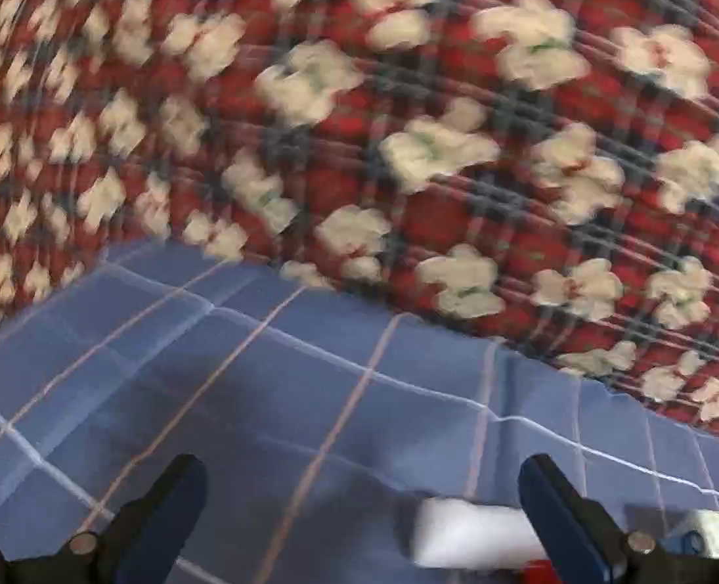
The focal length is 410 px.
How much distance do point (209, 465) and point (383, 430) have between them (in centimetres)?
10.9

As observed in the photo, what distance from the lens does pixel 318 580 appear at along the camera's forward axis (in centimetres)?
14.6

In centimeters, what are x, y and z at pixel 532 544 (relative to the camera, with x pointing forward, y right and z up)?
(15.5, 8.7, -12.1)

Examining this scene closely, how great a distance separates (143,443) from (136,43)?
1.134 ft

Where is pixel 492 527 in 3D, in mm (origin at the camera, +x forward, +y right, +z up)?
(161, 65, -111)

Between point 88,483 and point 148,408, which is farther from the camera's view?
point 148,408

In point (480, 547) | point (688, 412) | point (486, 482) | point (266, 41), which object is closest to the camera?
point (480, 547)

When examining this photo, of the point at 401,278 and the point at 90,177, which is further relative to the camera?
the point at 90,177

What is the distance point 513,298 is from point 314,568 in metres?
0.258

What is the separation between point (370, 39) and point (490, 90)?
9.1 cm

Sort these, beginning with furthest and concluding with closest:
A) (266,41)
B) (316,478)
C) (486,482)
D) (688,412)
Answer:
1. (688,412)
2. (266,41)
3. (486,482)
4. (316,478)

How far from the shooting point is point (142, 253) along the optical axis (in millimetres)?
373

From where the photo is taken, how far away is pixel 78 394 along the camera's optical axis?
20.3 cm

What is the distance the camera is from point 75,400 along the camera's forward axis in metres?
0.199

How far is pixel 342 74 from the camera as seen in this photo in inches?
10.43

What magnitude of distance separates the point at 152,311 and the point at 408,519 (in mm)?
248

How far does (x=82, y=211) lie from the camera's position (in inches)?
16.72

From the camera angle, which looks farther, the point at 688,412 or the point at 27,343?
the point at 688,412

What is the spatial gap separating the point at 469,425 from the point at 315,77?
276 mm

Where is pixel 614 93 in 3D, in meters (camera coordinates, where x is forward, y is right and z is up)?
(0.214, 0.174, 0.146)

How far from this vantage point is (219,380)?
0.249 meters

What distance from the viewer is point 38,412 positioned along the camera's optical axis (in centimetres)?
18.0

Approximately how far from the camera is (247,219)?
372 mm
